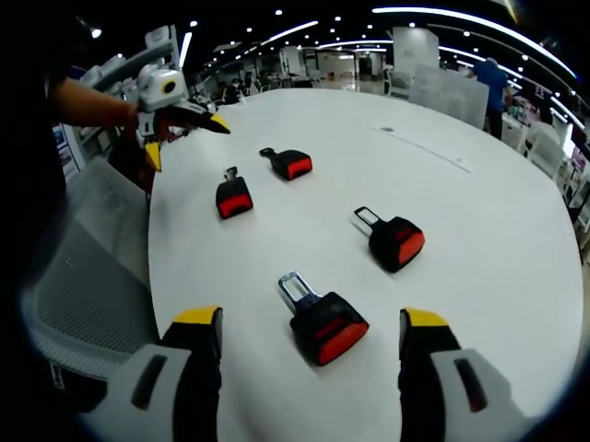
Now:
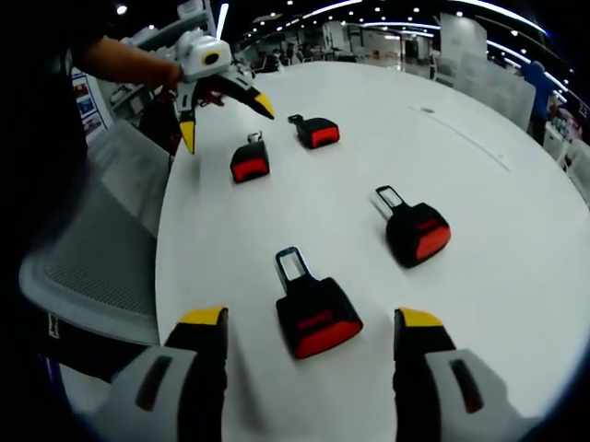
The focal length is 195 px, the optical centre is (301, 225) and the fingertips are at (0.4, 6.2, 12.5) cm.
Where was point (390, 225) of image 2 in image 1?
[371, 240]
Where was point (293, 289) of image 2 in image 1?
[301, 308]
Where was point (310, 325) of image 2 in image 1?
[326, 332]
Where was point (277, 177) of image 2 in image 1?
[261, 209]
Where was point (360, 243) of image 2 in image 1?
[348, 259]
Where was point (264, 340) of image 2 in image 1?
[283, 357]
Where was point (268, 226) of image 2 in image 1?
[263, 256]
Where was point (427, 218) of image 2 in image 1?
[402, 229]
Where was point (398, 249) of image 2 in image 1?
[382, 258]
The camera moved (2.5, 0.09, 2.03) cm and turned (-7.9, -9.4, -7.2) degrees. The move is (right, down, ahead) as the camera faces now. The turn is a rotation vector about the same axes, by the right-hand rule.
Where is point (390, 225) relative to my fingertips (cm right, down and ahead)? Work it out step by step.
In image 1: (371, 240)
Lens distortion: too large to triangulate
Estimated depth ≈ 15.8 cm
Right of the camera ≈ 7.8 cm
Down from the camera ≈ 0.0 cm
Offset = (right, down, depth) - fingertips = (7.8, 0.0, 15.8) - (0.4, 6.2, 12.5) = (7.4, -6.2, 3.3) cm
Between the fingers? no
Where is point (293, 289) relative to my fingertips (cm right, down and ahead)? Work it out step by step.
In image 1: (301, 308)
Lens distortion: small
Corrected for the turn = (301, 308) rotated by (7.9, 9.4, 7.2) degrees = (324, 280)
Disparity in x = 324 - 293 = 31 px
Pixels from centre = 324 - 301 = 23 px
Depth = (focal length × move right - pixels from centre × move ahead) / disparity = (195 × 2.5 - 23 × 2.03) / 31 = (487.5 - 46.69) / 31 = 440.81 / 31 = 14.2 cm
Right of the camera ≈ -0.6 cm
Down from the camera ≈ 4.9 cm
Offset = (right, down, depth) - fingertips = (-0.6, 4.9, 14.2) - (0.4, 6.2, 12.5) = (-1.0, -1.3, 1.7) cm
Between the fingers? no
